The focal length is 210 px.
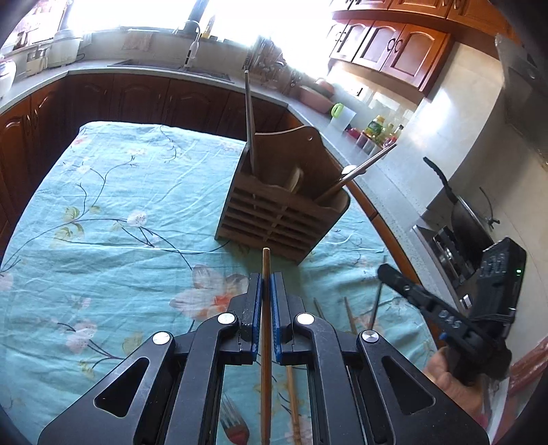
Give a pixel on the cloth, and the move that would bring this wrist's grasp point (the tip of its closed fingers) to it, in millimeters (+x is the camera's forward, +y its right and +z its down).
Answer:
(120, 223), offset (115, -199, -37)

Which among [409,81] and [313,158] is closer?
[313,158]

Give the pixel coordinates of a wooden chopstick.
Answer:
(265, 329)

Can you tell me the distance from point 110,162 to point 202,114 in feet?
3.043

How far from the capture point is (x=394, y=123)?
101.2 centimetres

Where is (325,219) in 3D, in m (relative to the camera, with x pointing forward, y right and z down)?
(0.266, 0.081, -0.006)

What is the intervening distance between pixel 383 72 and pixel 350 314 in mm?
1167

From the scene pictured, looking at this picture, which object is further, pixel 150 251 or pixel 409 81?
pixel 409 81

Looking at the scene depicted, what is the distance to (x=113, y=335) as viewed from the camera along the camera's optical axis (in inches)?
6.04

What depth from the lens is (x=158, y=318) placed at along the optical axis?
0.191 metres

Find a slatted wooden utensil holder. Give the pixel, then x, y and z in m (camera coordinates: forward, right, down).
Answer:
(284, 212), at (0.262, 0.026, -0.015)

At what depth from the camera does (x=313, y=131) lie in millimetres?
254

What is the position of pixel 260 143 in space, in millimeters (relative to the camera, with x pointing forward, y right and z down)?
(261, -4, -106)

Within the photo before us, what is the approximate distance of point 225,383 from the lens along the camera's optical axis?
17.1 cm

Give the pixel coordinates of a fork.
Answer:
(235,424)

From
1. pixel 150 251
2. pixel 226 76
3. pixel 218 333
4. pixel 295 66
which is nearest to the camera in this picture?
pixel 218 333

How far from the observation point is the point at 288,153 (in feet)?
0.885

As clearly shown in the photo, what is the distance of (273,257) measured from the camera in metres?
0.320

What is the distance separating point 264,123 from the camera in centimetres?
119.9

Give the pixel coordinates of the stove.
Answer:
[451,258]

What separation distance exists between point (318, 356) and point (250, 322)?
31 mm

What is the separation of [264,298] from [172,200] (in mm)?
257
